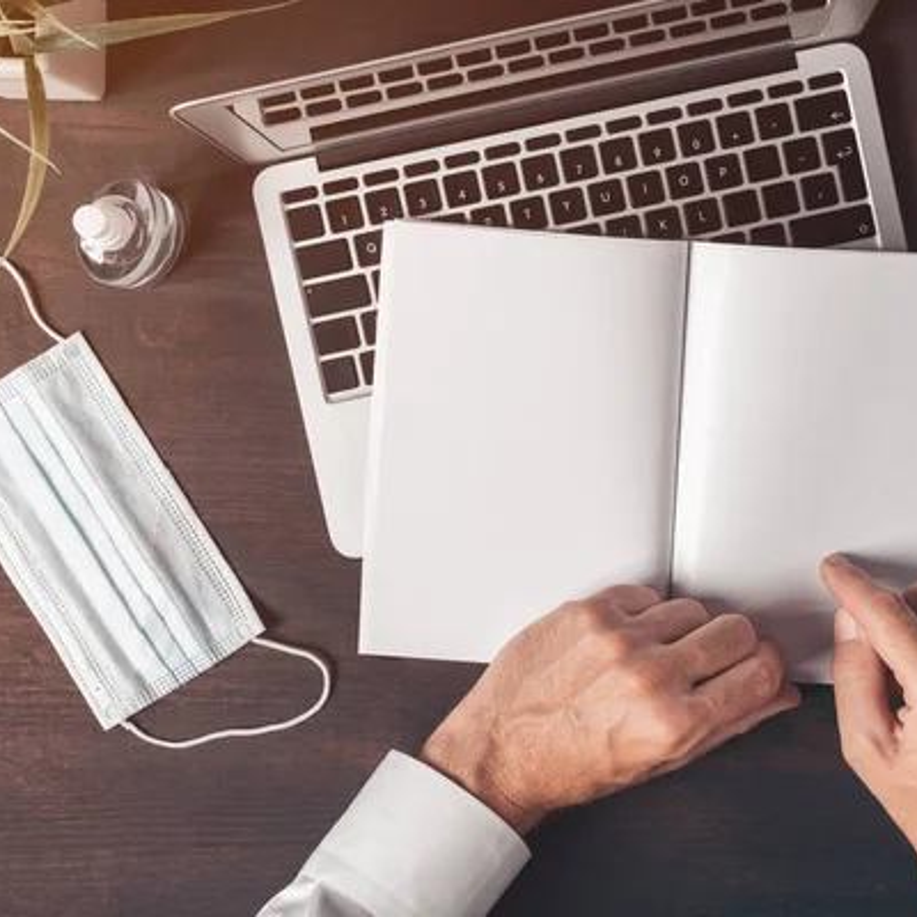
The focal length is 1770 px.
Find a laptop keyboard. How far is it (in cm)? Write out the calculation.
Location: (590, 193)
Opposite edges: (296, 262), (856, 138)
Size in the image = sqrt((856 - 296)^2 + (262 - 138)^2) = 574 px
Real size: about 27.6 cm
Depth = focal length * real size / size in the image = 1770 * 27.6 / 574 = 85.1 cm
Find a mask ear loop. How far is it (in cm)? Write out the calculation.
Location: (248, 730)
Opposite edges: (150, 743), (328, 675)
Size in the image = sqrt((328 - 150)^2 + (743 - 675)^2) = 191 px
Real size: about 9.4 cm
Depth = focal length * real size / size in the image = 1770 * 9.4 / 191 = 87.1 cm
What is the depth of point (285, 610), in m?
0.87
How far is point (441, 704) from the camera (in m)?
0.88
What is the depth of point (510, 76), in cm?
84.5
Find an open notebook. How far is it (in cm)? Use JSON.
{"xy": [659, 429], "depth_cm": 83.7}
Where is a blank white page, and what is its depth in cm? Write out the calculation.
Location: (516, 429)
Opposite edges: (452, 659), (571, 237)
Size in the image = sqrt((571 - 452)^2 + (659 - 237)^2) = 438 px
Real size: about 20.7 cm
Depth = focal length * real size / size in the image = 1770 * 20.7 / 438 = 83.7 cm
